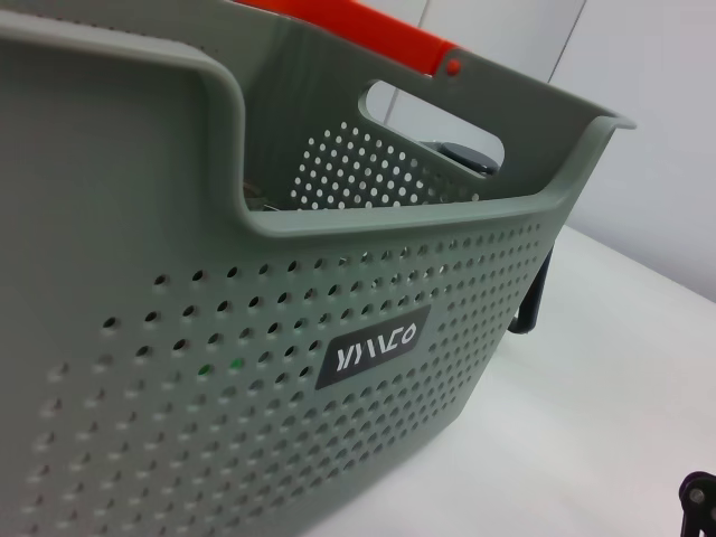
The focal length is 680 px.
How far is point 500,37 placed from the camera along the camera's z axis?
2.419ft

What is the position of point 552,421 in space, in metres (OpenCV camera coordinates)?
(0.131, 0.096, 0.446)

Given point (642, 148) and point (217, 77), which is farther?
point (642, 148)

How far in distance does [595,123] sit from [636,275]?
0.559m

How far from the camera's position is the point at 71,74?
115 millimetres

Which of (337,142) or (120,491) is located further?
(337,142)

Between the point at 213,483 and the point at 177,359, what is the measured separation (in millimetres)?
59

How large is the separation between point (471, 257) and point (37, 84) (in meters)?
0.184

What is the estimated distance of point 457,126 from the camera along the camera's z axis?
2.494ft

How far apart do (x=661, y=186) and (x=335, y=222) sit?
0.793 metres

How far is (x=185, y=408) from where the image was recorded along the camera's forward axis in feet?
0.612

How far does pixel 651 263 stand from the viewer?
0.886m

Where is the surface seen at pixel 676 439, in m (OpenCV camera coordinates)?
(0.227, 0.116, 0.481)

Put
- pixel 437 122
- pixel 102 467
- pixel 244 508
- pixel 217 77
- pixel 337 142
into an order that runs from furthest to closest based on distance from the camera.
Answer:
pixel 437 122
pixel 337 142
pixel 244 508
pixel 102 467
pixel 217 77

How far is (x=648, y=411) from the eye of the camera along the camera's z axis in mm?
504

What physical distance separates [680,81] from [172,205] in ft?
2.744

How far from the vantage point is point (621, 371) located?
54.9 cm

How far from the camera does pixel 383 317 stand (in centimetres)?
23.6

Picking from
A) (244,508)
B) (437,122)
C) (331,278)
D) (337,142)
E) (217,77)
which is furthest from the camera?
(437,122)

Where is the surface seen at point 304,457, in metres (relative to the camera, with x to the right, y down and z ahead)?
(-0.017, 0.067, 0.247)

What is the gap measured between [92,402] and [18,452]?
1.9cm

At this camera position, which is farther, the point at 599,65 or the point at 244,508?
the point at 599,65

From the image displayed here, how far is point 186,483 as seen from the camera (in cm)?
20.4
